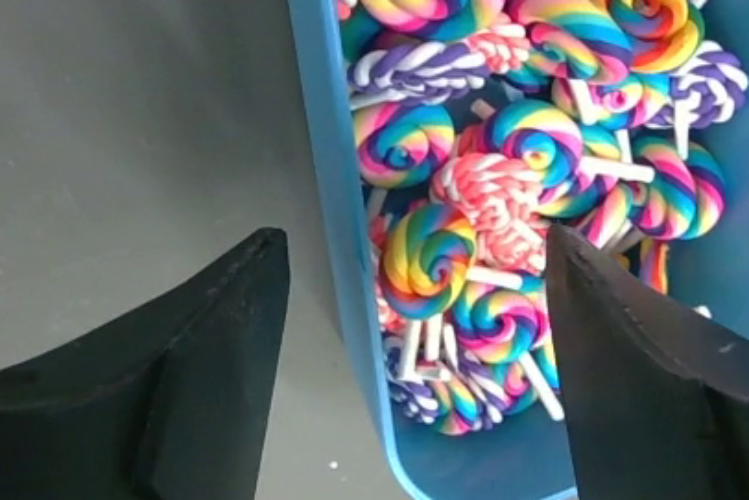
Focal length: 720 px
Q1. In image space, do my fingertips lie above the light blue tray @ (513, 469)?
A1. Yes.

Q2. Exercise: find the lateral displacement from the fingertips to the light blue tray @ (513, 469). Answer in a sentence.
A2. The side offset from the fingertips to the light blue tray @ (513, 469) works out to 0.025 m right.

